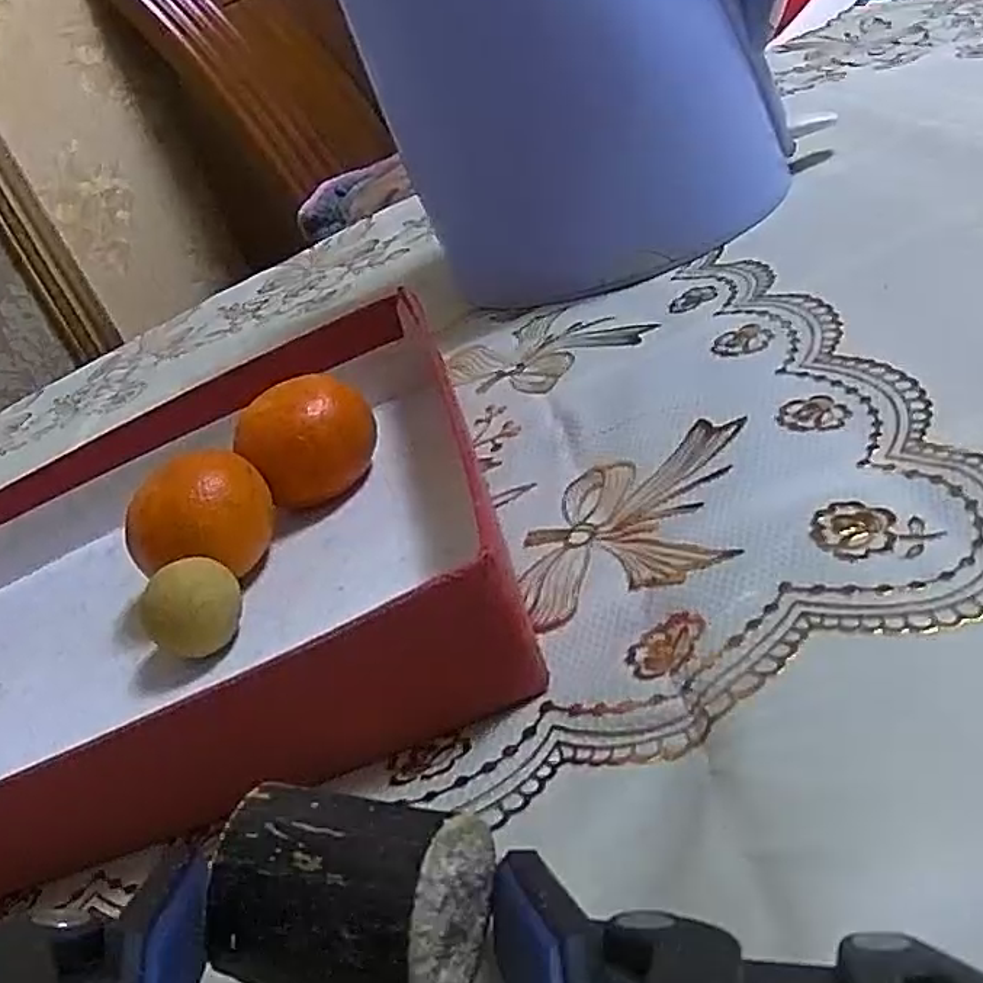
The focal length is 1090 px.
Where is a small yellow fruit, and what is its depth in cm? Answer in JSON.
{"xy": [190, 609], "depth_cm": 27.6}
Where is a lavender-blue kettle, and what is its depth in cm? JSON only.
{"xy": [553, 31], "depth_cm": 34.1}
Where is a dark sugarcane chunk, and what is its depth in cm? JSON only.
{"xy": [344, 903], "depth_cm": 12.4}
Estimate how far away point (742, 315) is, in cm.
30.6
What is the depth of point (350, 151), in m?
1.253
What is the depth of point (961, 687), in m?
0.161
